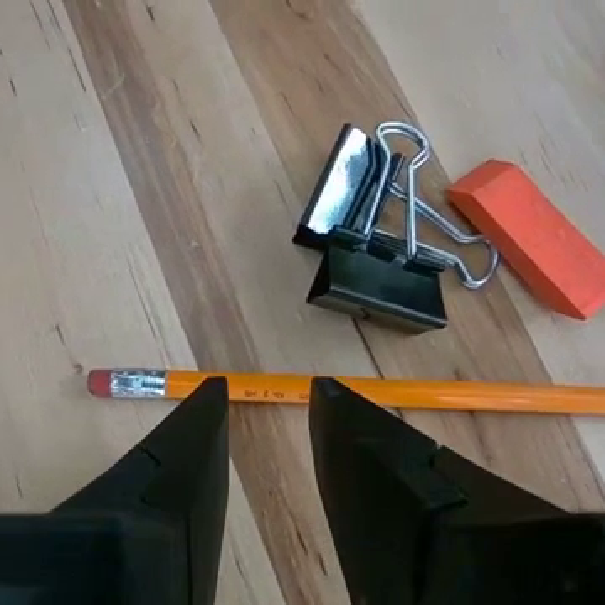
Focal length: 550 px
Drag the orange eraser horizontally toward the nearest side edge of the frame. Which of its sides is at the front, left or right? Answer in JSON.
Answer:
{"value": "right"}
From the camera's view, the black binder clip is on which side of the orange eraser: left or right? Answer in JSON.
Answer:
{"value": "left"}
